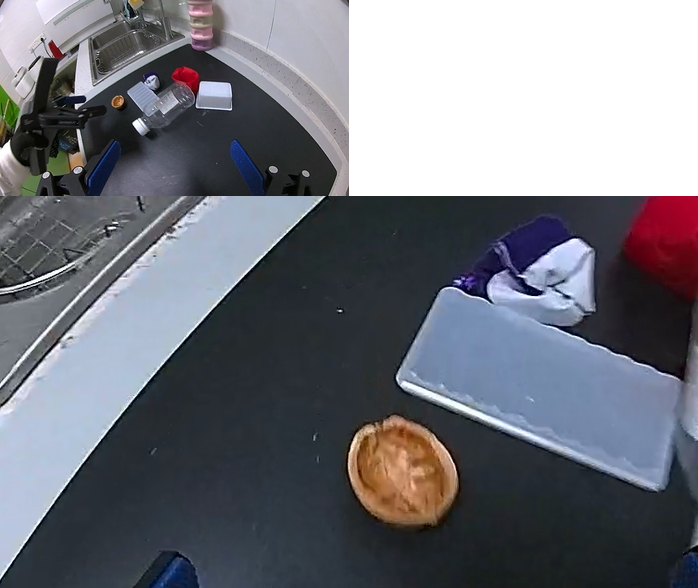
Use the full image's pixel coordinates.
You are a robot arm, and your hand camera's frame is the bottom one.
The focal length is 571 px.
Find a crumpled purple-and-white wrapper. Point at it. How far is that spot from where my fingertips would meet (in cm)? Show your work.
Where the fingertips would meet: at (428, 544), depth ≈ 13.1 cm
Crumpled purple-and-white wrapper: at (543, 269), depth ≈ 21.3 cm
Ahead = object depth − fingertip depth = 21.3 − 13.1 = 8.2 cm
Right of the fingertips ≈ 4.4 cm
Down from the fingertips ≈ -8.4 cm
Distance = √(ahead² + right² + down²) = √(8.2² + 4.4² + (-8.4)²) = 12.5 cm
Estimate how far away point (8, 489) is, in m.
0.17
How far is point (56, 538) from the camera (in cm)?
16.8
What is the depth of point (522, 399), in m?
0.21
